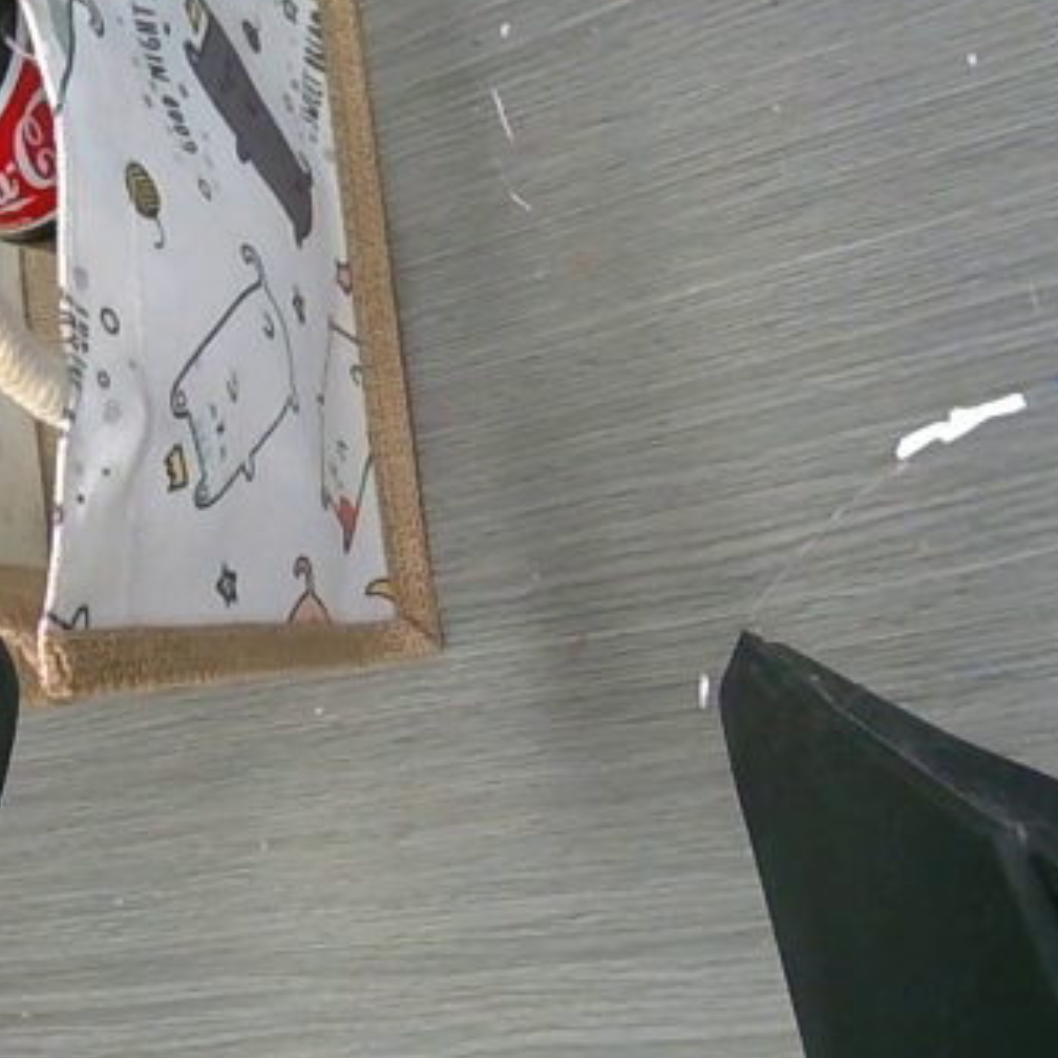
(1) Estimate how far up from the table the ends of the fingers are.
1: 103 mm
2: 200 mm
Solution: 2
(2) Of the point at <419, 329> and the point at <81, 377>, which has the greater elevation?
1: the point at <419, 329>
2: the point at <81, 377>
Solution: 2
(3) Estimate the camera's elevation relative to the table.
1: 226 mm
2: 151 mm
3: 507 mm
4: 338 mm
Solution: 4
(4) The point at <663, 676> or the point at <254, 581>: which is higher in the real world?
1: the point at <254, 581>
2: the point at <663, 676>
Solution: 1
